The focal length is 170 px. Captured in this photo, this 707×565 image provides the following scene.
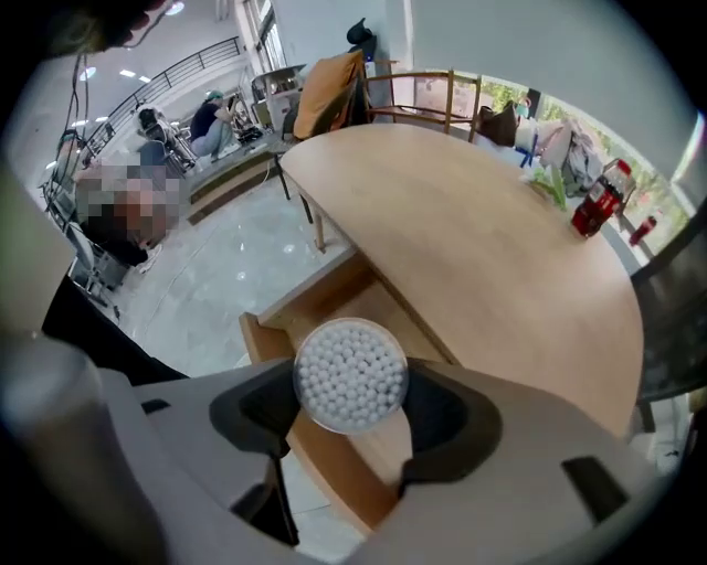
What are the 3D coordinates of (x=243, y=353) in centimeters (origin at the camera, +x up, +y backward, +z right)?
(-31.5, -59.6, -46.5)

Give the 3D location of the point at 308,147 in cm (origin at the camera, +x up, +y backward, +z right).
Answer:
(40.0, -41.7, -13.5)

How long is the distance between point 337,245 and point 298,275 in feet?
0.767

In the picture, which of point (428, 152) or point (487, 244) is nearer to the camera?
point (487, 244)

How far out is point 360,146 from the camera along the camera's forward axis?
1.188ft

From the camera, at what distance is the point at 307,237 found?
0.855 meters

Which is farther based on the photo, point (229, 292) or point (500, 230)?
point (229, 292)

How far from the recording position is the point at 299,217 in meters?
0.955

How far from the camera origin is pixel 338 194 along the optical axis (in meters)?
0.247

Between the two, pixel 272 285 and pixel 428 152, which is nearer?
pixel 428 152

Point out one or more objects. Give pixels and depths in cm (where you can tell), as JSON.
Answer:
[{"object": "open wooden drawer", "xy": [322, 319]}, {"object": "oval wooden table", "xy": [486, 243], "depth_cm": 16.7}]

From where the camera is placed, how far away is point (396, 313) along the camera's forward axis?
0.251m

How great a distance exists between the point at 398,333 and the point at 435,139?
529 millimetres

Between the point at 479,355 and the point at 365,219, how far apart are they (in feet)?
0.641

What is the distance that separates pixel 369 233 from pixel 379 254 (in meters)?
0.034

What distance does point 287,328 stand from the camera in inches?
10.25

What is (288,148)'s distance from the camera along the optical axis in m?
0.622

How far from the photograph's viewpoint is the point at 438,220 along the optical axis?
19.4cm
